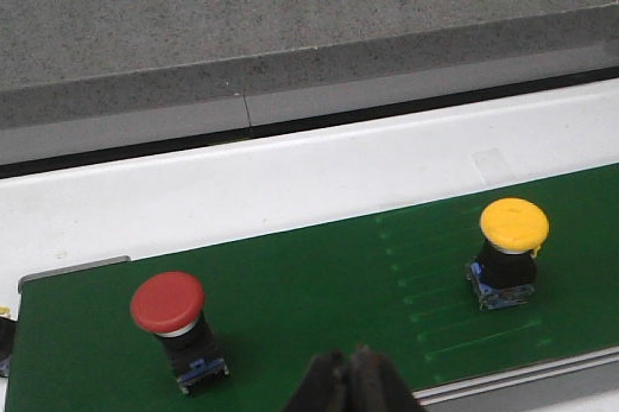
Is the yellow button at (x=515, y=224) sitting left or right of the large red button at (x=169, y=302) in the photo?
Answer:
right
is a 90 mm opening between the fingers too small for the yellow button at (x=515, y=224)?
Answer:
no
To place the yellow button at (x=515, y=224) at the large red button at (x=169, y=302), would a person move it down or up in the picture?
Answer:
down
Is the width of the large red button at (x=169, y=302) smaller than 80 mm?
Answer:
yes
